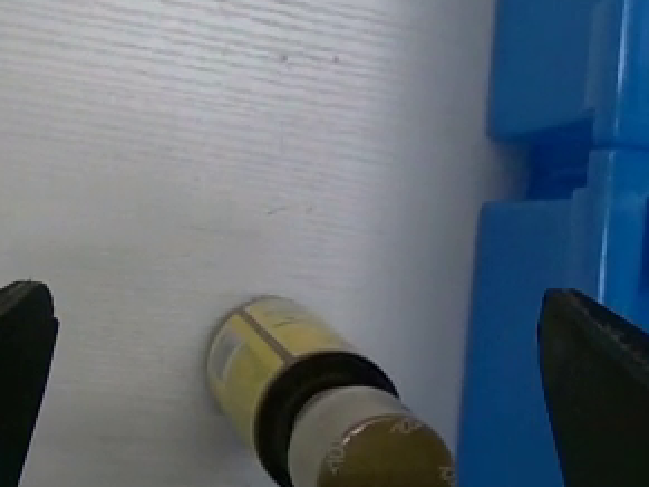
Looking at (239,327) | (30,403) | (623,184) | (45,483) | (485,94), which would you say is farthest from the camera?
(485,94)

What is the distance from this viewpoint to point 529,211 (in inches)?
11.13

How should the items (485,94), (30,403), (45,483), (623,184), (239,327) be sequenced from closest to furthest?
(30,403)
(623,184)
(239,327)
(45,483)
(485,94)

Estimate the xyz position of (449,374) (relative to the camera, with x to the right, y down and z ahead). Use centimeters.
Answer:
(4.6, 4.8, 32.9)

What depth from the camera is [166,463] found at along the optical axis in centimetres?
30.7

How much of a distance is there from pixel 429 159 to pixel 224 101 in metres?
0.078

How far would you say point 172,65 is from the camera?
11.92 inches

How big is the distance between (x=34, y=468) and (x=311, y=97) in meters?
0.159

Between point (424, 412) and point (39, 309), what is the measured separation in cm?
20.6

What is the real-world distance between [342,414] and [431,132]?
0.171 meters

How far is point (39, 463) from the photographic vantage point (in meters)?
0.298

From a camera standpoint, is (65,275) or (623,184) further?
(65,275)

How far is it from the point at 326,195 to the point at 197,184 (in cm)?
4.6

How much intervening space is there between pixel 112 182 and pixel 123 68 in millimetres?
39

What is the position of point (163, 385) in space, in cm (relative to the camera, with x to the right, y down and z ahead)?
(-5.6, 4.9, 30.6)

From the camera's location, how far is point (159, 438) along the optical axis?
0.307 metres

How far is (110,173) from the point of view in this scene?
300 millimetres

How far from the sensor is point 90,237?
29.9 centimetres

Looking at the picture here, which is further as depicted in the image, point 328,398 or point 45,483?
point 45,483

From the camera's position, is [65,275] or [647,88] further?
[65,275]

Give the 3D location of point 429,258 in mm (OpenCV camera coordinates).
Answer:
(39, 5, 325)

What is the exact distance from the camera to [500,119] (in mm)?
314

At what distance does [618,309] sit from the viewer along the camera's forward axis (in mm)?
218
